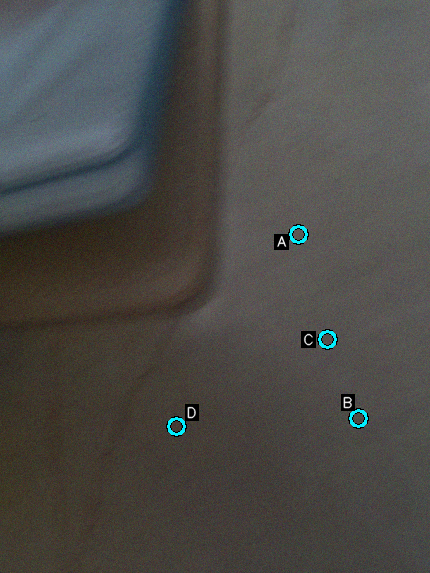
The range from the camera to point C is 6.8 cm.
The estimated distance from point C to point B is 1.0 cm.
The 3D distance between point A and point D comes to 2.9 cm.
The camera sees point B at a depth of 6.3 cm.
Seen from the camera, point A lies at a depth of 7.5 cm.
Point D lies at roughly 7.1 cm from the camera.
